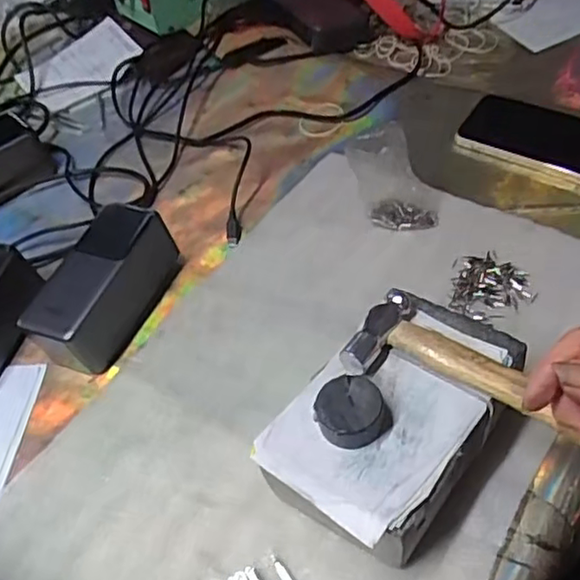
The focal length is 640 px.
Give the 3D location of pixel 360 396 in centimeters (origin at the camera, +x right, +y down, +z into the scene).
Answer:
(4.0, 6.0, 35.6)

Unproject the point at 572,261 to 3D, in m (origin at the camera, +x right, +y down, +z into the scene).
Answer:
(0.220, -0.022, 0.483)

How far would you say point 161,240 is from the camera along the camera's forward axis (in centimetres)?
53.4

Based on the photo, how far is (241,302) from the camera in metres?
0.520

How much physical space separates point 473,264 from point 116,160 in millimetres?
357

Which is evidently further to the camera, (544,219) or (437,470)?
(544,219)

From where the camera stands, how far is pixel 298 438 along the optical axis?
14.61 inches

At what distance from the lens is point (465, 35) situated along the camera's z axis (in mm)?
700

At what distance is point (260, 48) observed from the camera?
719 mm

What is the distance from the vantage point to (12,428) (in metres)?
0.482

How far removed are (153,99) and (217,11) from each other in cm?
12.2

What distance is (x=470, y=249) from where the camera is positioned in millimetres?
510

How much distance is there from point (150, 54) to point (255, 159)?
193 millimetres

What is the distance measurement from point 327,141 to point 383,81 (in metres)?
0.100

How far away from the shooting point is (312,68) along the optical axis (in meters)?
0.701

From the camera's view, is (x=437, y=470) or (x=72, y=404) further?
(x=72, y=404)

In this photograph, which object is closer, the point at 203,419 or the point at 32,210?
the point at 203,419

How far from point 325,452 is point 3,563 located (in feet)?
0.735

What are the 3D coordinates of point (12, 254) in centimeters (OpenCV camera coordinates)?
(-21.0, -2.4, 52.1)

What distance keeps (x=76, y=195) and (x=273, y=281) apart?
8.55 inches

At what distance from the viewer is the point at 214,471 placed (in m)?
0.431

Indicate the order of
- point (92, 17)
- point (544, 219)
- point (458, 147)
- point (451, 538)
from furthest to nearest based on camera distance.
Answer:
1. point (92, 17)
2. point (458, 147)
3. point (544, 219)
4. point (451, 538)

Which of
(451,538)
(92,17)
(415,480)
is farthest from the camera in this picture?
(92,17)
